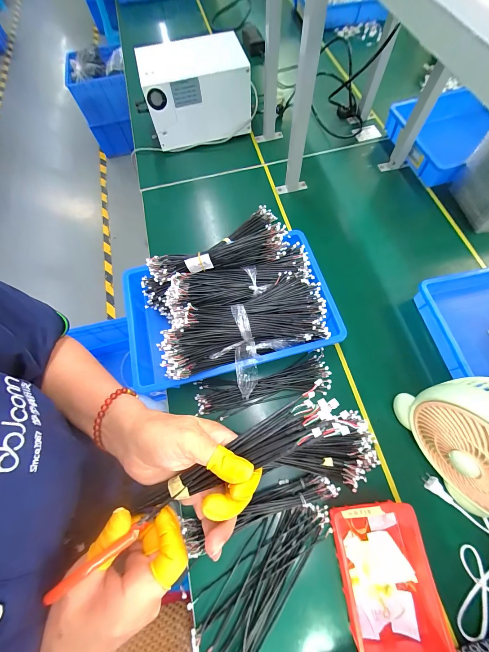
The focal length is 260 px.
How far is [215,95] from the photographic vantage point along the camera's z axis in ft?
2.378

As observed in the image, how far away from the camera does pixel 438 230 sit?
698 millimetres

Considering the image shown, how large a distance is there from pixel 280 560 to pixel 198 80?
3.539ft

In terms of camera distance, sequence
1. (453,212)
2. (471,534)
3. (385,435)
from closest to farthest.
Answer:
(471,534)
(385,435)
(453,212)

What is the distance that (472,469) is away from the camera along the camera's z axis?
1.244 feet

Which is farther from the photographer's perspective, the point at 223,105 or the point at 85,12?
the point at 85,12

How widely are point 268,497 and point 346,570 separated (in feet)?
0.522

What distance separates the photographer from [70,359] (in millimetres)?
292

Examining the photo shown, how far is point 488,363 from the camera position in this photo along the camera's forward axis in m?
0.560

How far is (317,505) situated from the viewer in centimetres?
47.4

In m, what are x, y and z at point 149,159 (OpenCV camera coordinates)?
(-0.327, -0.572, 0.891)

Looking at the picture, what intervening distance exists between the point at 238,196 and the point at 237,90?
0.863 feet

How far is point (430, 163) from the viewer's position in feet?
2.348

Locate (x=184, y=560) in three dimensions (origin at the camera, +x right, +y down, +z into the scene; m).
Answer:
(-0.044, 0.171, 0.189)

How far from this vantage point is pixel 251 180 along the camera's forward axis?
83.9 cm

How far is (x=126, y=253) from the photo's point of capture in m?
1.795

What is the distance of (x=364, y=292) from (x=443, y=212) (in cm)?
34.0

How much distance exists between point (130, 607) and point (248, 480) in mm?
104

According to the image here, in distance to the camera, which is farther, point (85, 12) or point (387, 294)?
point (85, 12)

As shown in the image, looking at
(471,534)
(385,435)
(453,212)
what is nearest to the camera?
(471,534)

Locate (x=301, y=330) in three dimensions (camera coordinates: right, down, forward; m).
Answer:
(0.111, 0.008, 0.503)

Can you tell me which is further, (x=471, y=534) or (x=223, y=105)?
(x=223, y=105)

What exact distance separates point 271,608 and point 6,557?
46.2 centimetres
